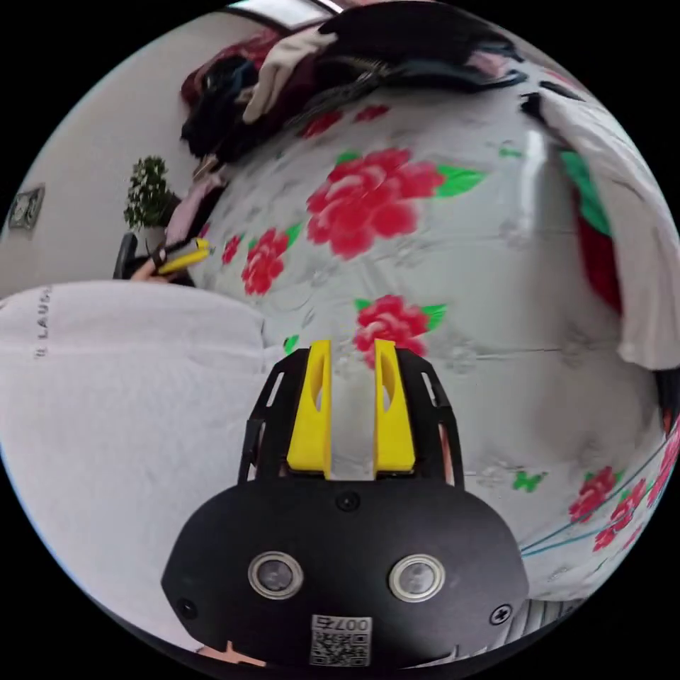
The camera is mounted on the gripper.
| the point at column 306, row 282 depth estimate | 9 inches |
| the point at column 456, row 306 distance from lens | 6 inches |
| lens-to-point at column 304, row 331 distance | 9 inches |
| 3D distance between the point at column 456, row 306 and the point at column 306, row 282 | 7 inches |
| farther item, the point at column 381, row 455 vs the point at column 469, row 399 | the point at column 469, row 399 |
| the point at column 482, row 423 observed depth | 5 inches |
